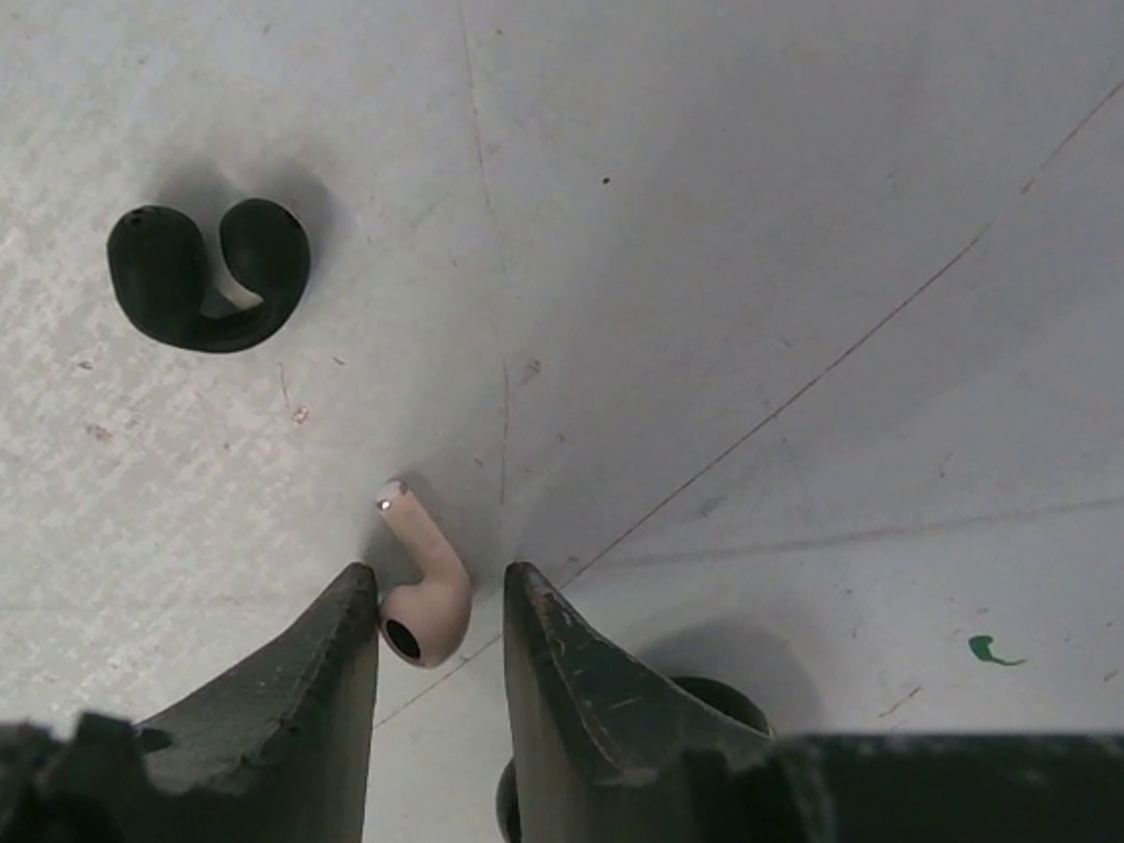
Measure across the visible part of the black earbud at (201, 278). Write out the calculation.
Real span ≈ 2.6 cm
Edge pixels: (114, 285), (309, 270)
Span in pixels = sqrt((309 - 114)^2 + (285 - 270)^2) = 196 px
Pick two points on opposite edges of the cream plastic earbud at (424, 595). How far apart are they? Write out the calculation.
Real span ≈ 2.8 cm
Edge pixels: (423, 506), (426, 666)
Span in pixels = sqrt((426 - 423)^2 + (666 - 506)^2) = 160 px
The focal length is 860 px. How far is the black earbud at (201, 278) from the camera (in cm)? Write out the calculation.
Distance from the camera = focal length * real span / span in pixels = 860 * 2.6 / 196 = 11.4 cm
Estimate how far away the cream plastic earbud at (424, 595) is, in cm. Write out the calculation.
Distance from the camera = focal length * real span / span in pixels = 860 * 2.8 / 160 = 15.1 cm
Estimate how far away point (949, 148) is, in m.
0.116
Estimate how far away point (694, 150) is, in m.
0.117
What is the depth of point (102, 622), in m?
0.157
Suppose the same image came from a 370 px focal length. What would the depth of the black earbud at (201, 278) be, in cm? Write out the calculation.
Distance from the camera = focal length * real span / span in pixels = 370 * 2.6 / 196 = 4.9 cm
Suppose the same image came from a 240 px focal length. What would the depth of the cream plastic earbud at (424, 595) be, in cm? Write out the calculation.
Distance from the camera = focal length * real span / span in pixels = 240 * 2.8 / 160 = 4.2 cm
